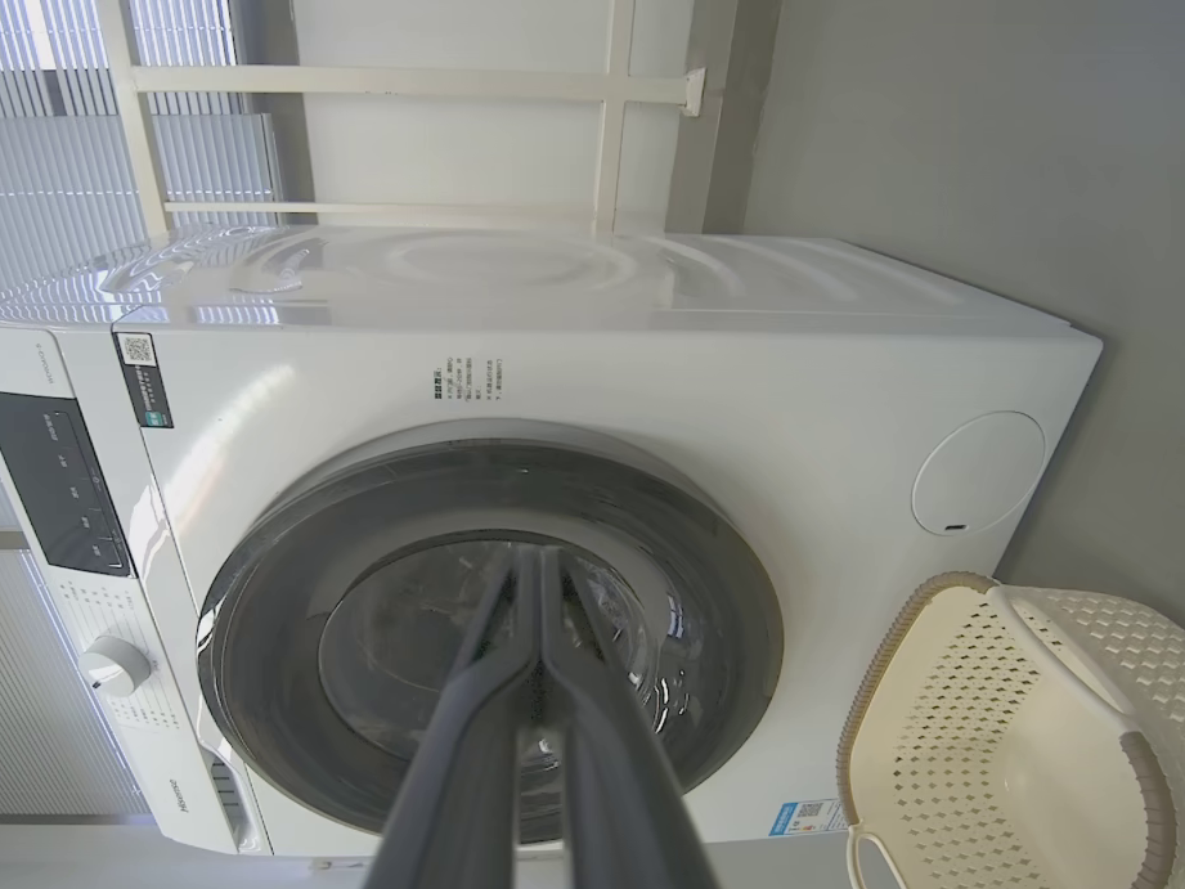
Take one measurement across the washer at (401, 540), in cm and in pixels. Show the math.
Physical size ≈ 75.8 cm
Endpoints: (30, 540), (1006, 540)
Size in pixels = 1006 − 30 = 976 px
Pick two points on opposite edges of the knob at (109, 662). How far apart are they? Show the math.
Physical size ≈ 5.2 cm
Endpoints: (91, 644), (135, 689)
Size in pixels = √((135 − 91)² + (689 − 644)²) = 63 px
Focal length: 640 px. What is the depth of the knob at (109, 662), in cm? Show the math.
Depth = focal length × physical size / size in pixels = 640 × 5.2 / 63 = 52.8 cm
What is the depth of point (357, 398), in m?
0.41
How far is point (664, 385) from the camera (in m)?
0.42
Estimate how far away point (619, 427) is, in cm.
43.2
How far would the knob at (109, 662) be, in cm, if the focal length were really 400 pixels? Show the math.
Depth = focal length × physical size / size in pixels = 400 × 5.2 / 63 = 33.0 cm
